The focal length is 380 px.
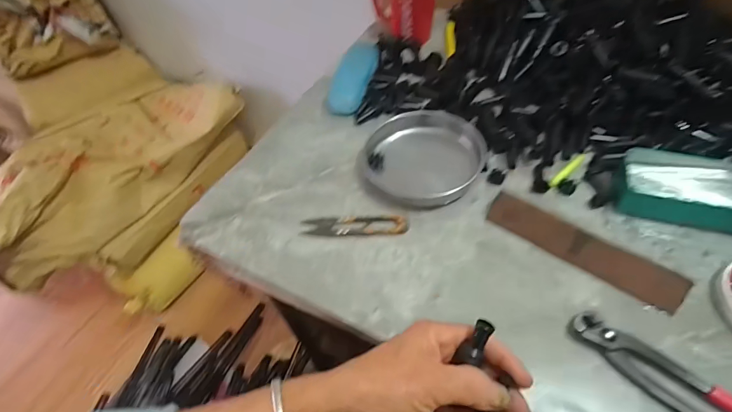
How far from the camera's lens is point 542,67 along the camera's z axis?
0.551 meters

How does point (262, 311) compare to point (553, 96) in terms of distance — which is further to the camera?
point (262, 311)

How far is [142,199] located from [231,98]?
399 mm

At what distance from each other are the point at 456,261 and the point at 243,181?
0.279 meters

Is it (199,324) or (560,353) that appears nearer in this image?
(560,353)

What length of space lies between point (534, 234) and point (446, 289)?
0.112m

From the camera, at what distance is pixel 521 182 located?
0.443m

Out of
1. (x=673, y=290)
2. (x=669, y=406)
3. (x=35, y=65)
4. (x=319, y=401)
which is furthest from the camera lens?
(x=35, y=65)

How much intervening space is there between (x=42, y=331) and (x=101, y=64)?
934mm

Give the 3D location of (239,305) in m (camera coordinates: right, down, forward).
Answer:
(-0.397, 0.311, 1.184)

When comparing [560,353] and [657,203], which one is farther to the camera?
[657,203]

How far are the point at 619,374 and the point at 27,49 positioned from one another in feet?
5.345

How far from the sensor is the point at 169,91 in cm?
127.0

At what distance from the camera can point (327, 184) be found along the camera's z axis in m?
0.471

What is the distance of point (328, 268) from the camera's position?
0.393 meters

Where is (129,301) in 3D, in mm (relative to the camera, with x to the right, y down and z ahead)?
(-719, 289, 1149)

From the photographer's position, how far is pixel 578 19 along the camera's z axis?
550 millimetres

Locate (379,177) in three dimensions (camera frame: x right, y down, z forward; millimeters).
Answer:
(17, -35, 462)

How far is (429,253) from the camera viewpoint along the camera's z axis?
1.292 feet

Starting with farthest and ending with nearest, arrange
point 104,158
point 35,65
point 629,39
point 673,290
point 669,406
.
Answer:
point 35,65
point 104,158
point 629,39
point 673,290
point 669,406

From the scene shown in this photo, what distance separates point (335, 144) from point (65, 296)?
51.44 inches

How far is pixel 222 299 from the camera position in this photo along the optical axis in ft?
3.899

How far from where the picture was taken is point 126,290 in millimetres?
1163
